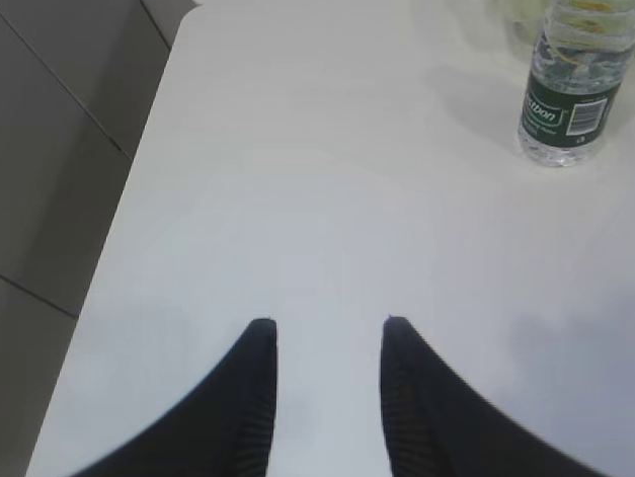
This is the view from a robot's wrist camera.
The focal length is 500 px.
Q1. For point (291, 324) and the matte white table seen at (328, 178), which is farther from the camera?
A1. The matte white table seen at (328, 178).

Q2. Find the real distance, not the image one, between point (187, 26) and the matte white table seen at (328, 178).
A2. 30.6 centimetres.

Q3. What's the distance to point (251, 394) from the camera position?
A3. 8.8 centimetres.

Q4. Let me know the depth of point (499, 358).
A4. 33.3 centimetres.

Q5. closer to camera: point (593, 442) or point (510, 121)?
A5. Point (593, 442).

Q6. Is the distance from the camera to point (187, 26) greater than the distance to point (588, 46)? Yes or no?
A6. Yes.

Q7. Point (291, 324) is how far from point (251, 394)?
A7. 29.2 centimetres.

